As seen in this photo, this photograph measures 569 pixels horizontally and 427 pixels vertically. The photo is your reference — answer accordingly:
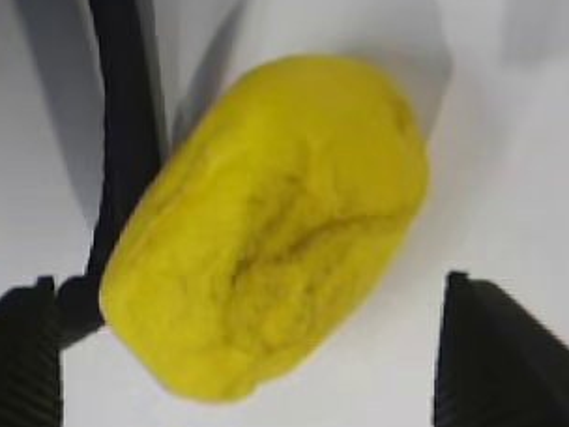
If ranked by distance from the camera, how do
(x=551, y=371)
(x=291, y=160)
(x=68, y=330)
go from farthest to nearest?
(x=68, y=330) → (x=291, y=160) → (x=551, y=371)

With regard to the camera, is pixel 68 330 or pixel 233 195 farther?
pixel 68 330

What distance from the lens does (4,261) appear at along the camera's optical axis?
0.21 m

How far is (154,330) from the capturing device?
15.1cm

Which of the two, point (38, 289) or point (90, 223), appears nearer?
point (38, 289)

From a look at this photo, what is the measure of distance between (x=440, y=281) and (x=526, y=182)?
0.03 meters

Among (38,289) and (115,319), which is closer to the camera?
(38,289)

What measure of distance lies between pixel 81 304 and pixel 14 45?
0.196ft

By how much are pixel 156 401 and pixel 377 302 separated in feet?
0.19

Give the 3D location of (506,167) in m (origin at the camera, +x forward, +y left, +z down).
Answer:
(0.171, -0.041, -0.009)

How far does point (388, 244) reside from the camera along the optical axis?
152mm

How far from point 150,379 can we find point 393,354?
2.19 inches

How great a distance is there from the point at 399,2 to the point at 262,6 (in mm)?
28

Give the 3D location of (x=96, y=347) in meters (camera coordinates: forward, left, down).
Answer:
(0.209, 0.042, 0.030)

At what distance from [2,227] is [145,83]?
52 millimetres

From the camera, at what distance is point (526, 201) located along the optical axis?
0.17 meters

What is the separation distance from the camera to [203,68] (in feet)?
0.62

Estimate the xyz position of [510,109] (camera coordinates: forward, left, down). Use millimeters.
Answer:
(168, -41, -19)

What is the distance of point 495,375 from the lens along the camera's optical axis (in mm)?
100

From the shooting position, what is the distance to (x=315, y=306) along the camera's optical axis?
0.15m

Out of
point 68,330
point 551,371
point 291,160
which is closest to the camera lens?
point 551,371

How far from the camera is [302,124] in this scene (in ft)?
0.46

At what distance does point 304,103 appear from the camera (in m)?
0.14
